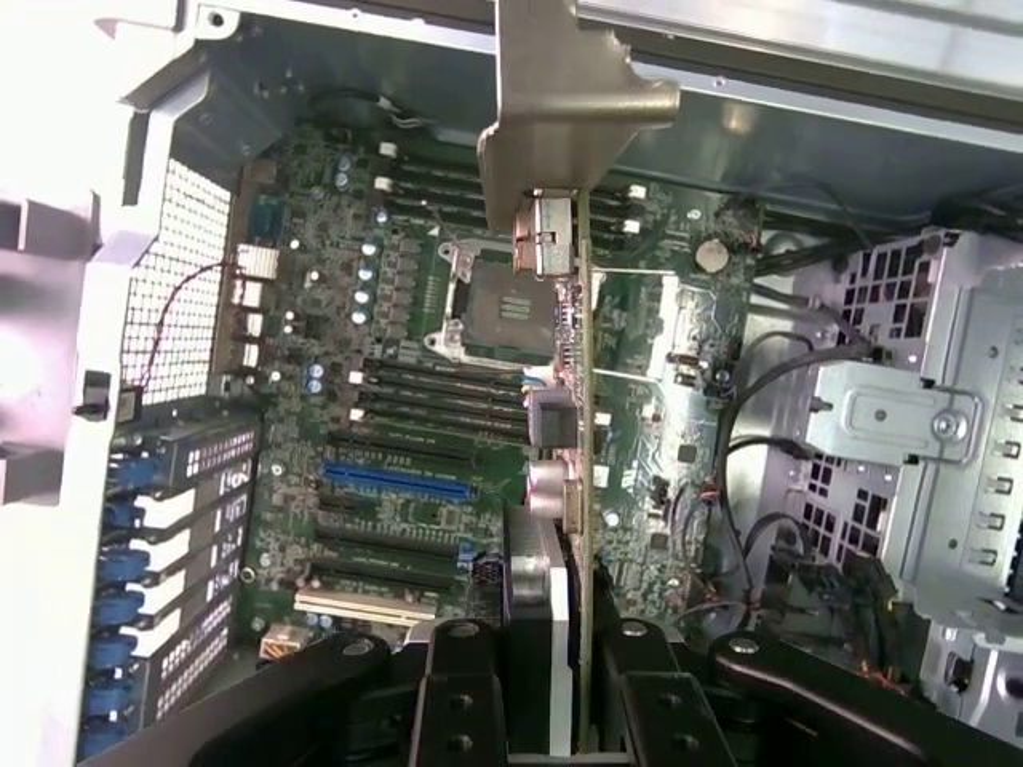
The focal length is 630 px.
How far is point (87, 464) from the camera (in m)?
0.24
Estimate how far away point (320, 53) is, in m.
0.27
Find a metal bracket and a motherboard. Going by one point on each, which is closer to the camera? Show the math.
Metal bracket: pixel (875, 416), depth: about 31.3 cm
Motherboard: pixel (409, 342), depth: about 38.4 cm
Depths: 31.3 < 38.4
Closer: metal bracket
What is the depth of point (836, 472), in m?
0.38
